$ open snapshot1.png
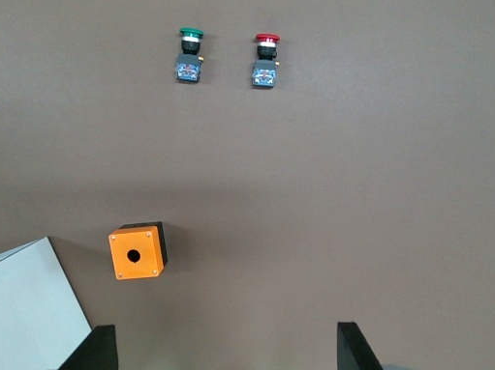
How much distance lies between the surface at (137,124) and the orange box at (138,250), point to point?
8.2 inches

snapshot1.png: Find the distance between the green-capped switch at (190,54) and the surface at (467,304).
25.5 inches

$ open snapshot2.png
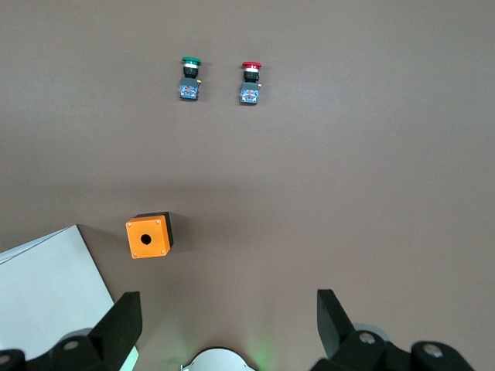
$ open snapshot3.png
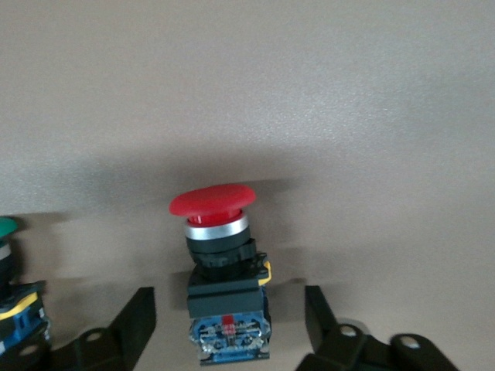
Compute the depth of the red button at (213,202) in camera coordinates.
5.2 inches

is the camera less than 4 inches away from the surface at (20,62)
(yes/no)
no

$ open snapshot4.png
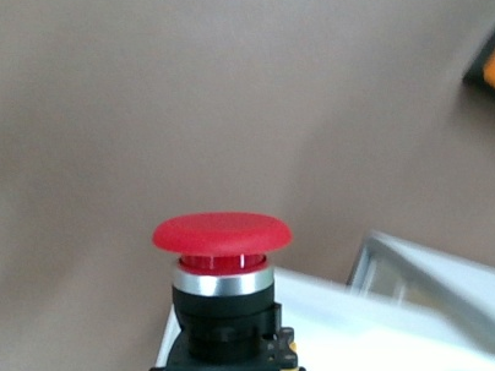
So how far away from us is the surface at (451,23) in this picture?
14.1 inches

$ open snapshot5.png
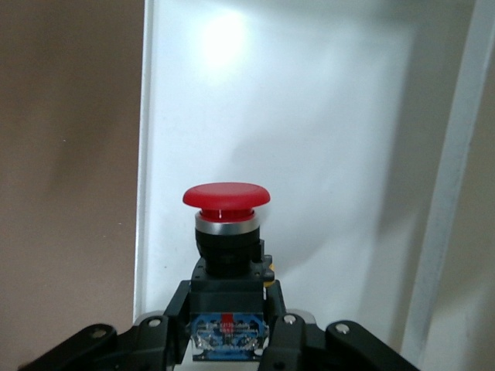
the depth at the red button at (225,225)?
5.0 inches

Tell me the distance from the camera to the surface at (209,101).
7.8 inches

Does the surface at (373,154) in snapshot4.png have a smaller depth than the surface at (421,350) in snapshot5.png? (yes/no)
no

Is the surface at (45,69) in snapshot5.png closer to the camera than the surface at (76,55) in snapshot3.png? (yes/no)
no

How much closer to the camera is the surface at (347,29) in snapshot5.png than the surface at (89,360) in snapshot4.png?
7.3 inches

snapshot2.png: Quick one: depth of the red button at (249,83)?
23.0 inches

